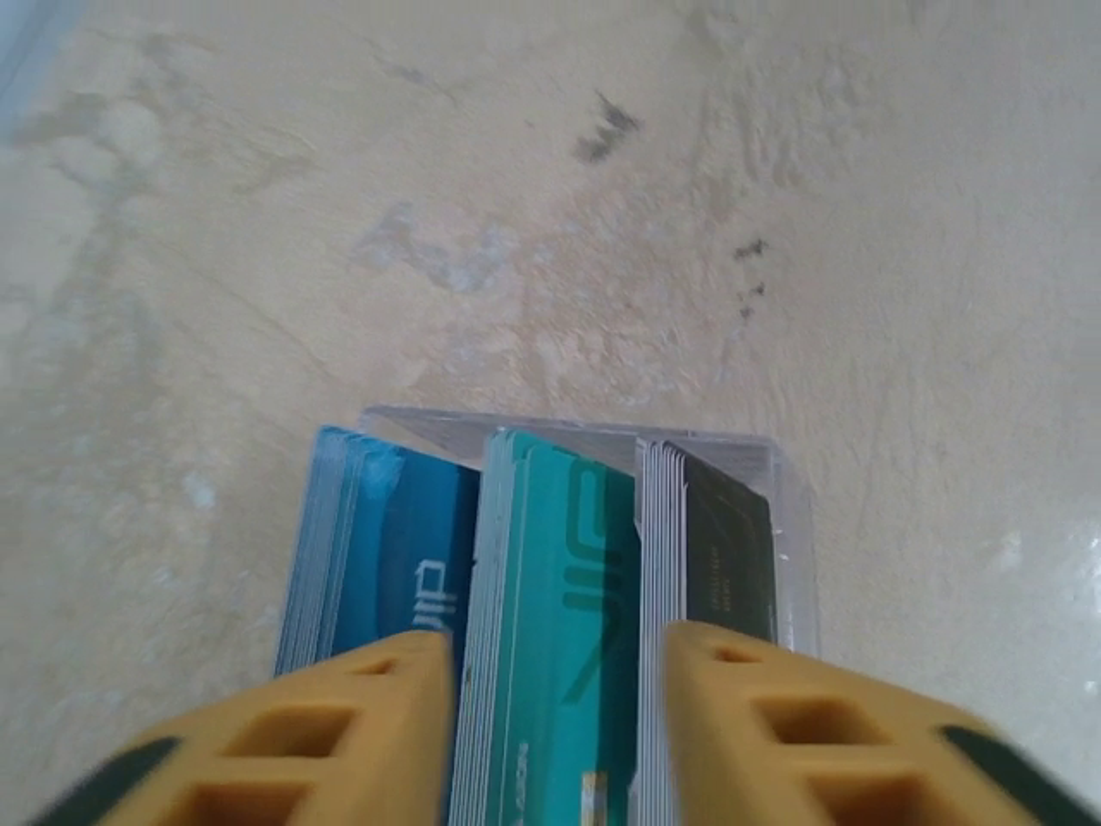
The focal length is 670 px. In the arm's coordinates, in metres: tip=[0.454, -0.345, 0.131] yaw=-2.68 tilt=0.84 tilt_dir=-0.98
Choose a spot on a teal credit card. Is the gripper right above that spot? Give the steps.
Teal credit card: pixel (568, 649)
Spot straight below the gripper: (587, 661)
Gap right in the picture ≈ -0.004 m
Gap up in the picture ≈ 0.002 m
Picture right, in the arm's axes = (cos(yaw), sin(yaw)) = (cos(-2.68), sin(-2.68)) = (-0.895, -0.445)
Picture up, in the arm's axes = (-sin(yaw), cos(yaw)) = (0.445, -0.895)
Move = gap right × picture right + gap up × picture up = -0.004 × (-0.895, -0.445) + 0.002 × (0.445, -0.895) = (0.004, 0.000) m
New position = tip + move = (0.454, -0.345) + (0.004, 0.000) = (0.458, -0.345) m
Length of the move = √(0.004² + 0.000²) = 0.004 m
Lined up (within 0.02 m)? 0.004 < 0.02, so yes
